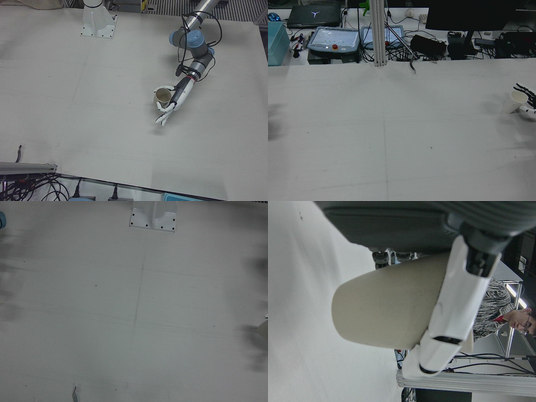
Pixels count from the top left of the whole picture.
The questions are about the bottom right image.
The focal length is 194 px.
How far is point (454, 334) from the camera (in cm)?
8.8
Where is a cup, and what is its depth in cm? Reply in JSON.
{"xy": [390, 314], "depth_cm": 11.6}
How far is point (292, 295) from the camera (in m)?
0.223
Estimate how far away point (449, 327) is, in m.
0.086
